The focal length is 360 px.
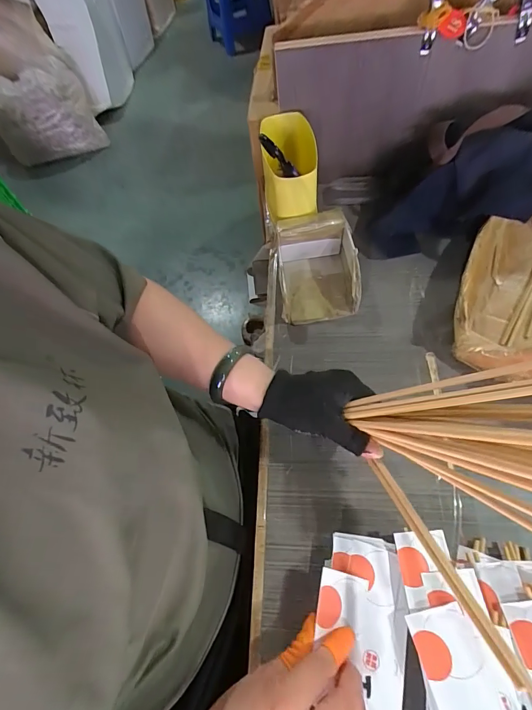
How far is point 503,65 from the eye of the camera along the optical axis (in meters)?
0.476

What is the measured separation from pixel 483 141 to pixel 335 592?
0.550m

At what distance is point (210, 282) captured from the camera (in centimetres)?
134.0

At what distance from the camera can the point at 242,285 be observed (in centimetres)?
127.6

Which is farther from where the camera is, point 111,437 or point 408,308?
point 408,308

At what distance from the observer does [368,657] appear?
0.300m

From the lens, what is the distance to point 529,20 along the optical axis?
434mm

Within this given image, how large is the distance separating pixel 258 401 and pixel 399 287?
277 mm

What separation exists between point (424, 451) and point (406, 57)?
514 millimetres

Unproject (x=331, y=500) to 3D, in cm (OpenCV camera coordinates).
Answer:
(6.9, 15.4, 38.0)

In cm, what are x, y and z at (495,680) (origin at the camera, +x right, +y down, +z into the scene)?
(17.3, 24.6, 27.1)

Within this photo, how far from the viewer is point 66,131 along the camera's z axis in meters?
1.589

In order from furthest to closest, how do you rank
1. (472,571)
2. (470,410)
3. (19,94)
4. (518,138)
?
(19,94) → (518,138) → (472,571) → (470,410)

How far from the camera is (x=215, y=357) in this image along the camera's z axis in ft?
1.253

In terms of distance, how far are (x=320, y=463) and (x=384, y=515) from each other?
0.268 feet

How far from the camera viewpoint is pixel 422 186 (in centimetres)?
49.9

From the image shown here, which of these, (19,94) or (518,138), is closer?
(518,138)

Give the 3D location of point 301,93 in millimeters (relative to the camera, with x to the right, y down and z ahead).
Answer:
(59, -430, 591)

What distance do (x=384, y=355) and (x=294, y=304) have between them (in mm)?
139

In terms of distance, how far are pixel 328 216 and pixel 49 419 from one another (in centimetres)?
41.9

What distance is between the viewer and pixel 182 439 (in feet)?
1.029

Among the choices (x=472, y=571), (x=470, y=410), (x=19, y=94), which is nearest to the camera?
(x=470, y=410)

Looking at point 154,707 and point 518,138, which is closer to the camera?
point 154,707
